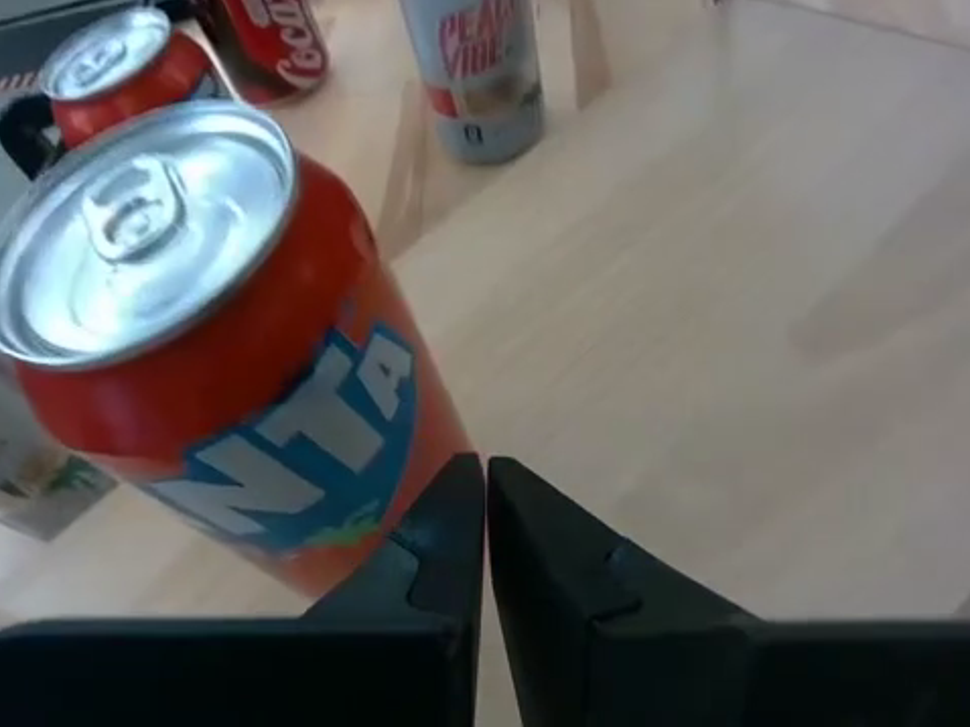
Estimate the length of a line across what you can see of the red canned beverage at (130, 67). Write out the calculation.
True span ≈ 5.8 cm
Endpoints: (47, 95), (197, 45)
Span in pixels = sqrt((197 - 47)^2 + (95 - 45)^2) = 158 px
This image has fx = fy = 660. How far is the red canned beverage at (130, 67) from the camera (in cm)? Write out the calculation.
Distance from the camera = focal length * true span / span in pixels = 660 * 5.8 / 158 = 24.2 cm
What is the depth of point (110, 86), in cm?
23.5
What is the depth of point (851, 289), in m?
0.198
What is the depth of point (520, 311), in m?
0.225
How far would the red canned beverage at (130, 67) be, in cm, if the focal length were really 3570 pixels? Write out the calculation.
Distance from the camera = focal length * true span / span in pixels = 3570 * 5.8 / 158 = 131.1 cm
